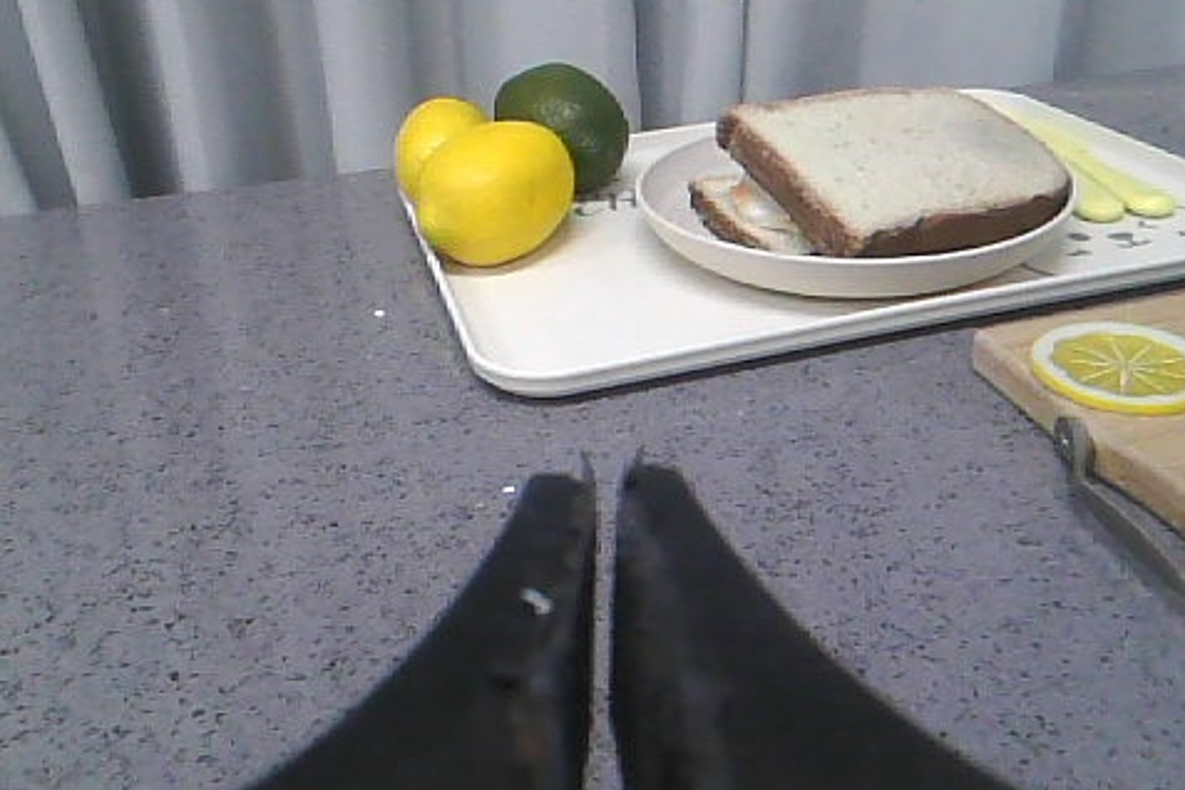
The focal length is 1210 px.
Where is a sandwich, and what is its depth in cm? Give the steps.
Pixel: (870, 172)
Edges: (739, 173), (1066, 173)
Apparent span = 1066 - 739 = 327 px
Physical span ~ 14.6 cm
Depth = focal length * physical span / apparent span = 1210 * 14.6 / 327 = 54.0 cm
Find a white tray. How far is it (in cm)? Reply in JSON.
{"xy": [604, 309], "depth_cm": 52.1}
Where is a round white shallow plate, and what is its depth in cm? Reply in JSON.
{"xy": [664, 182], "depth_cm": 61.5}
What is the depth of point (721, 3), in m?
0.741
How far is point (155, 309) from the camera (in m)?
0.549
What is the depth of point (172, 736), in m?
0.309
